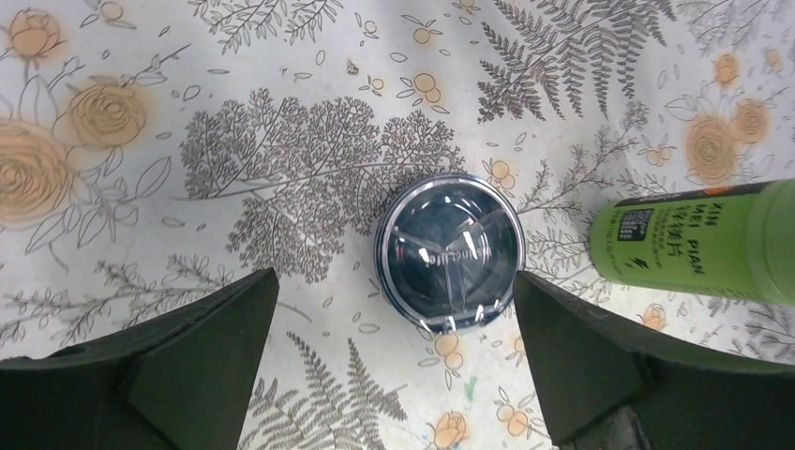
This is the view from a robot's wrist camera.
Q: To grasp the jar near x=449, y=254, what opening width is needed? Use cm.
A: 7.5 cm
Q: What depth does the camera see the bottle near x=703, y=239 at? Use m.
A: 0.164 m
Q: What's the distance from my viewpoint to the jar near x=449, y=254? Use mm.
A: 193 mm
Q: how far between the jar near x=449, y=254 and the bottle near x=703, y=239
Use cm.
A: 10.6 cm
